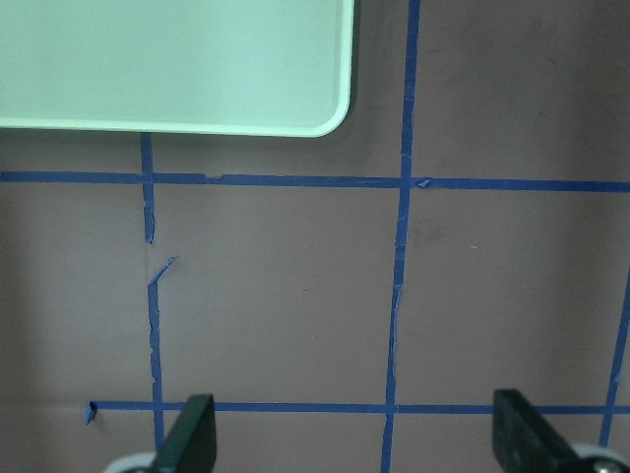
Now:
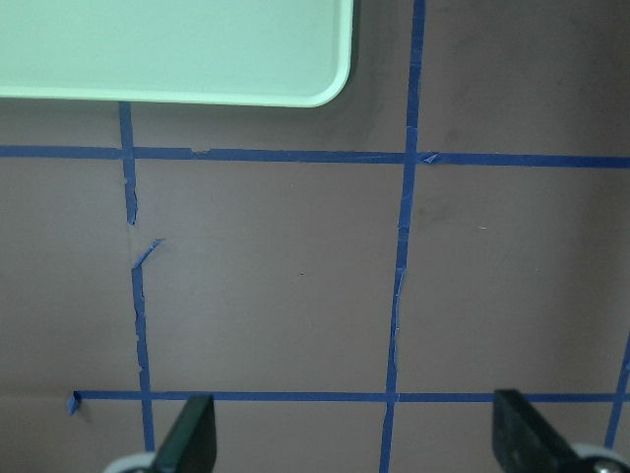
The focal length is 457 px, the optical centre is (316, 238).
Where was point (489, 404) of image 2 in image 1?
[485, 414]
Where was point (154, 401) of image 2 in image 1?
[165, 411]
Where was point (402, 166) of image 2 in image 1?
[397, 190]
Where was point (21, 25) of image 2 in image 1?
[55, 65]
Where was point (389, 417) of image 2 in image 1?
[388, 428]
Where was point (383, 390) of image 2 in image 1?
[382, 402]
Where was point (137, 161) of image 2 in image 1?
[156, 185]
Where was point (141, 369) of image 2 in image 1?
[154, 380]
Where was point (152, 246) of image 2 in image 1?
[167, 264]
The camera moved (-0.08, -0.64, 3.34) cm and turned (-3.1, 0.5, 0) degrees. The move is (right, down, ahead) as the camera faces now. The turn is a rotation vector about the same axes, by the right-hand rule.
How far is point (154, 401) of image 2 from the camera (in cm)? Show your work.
Same point in image 1: (165, 411)
Lens distortion: small
With the camera's turn undone = (165, 411) rotated by (3.1, -0.5, 0) degrees = (163, 384)
Parallax in y = 384 - 401 = -17 px
Pixels from centre = 384 - 238 = 146 px
Depth = (focal length * move down - pixels from centre * move ahead) / parallax = (457 * (-0.64) - 146 * 3.34) / (-17) = (-292.48 - 487.64) / (-17) = -780.12 / (-17) = 45.9 cm
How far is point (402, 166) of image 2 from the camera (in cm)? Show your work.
Same point in image 1: (397, 190)
Lens distortion: small
With the camera's turn undone = (397, 190) rotated by (3.1, -0.5, 0) degrees = (393, 165)
Parallax in x = 393 - 402 = -9 px, too small to triangulate
Depth by eye: about 40.0 cm
